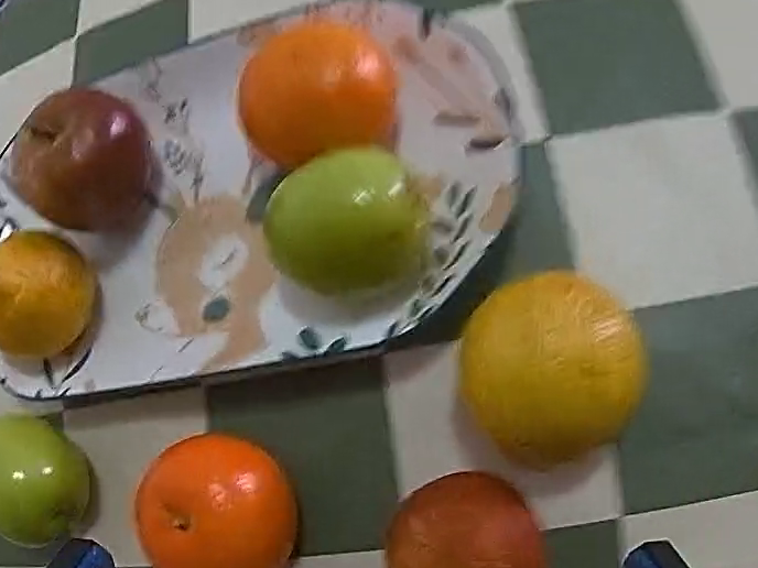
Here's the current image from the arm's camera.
If this photo were printed on thin paper and held up to a light, would the glossy orange citrus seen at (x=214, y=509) look to the right or left of the dark orange seen at (x=465, y=554) when seen from the front?
A. right
B. left
=> B. left
Numbering the items starting from the image's left edge, which gets number 1, the dark orange seen at (x=465, y=554) or the glossy orange citrus?
A. the dark orange
B. the glossy orange citrus
=> B. the glossy orange citrus
Bucketing x into two bins where bin 0 is the left half, which does the part of the oval deer-painted ceramic plate seen at (x=195, y=301) fall in, column 0 or column 1?
A. column 0
B. column 1
=> A. column 0
To centre the oval deer-painted ceramic plate seen at (x=195, y=301) in view, should the wrist camera pan left or right?
A. left
B. right
=> A. left
To retreat from the yellow lemon-like fruit seen at (x=550, y=350), should a gripper at the image's centre head right or left in the picture?
A. right
B. left
=> B. left
